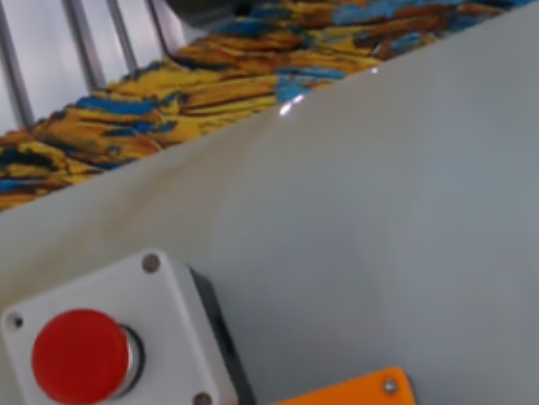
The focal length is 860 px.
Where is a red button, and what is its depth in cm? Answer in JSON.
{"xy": [83, 356], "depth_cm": 31.0}
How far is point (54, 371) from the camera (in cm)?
30.9
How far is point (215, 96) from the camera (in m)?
0.420
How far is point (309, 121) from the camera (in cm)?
41.2
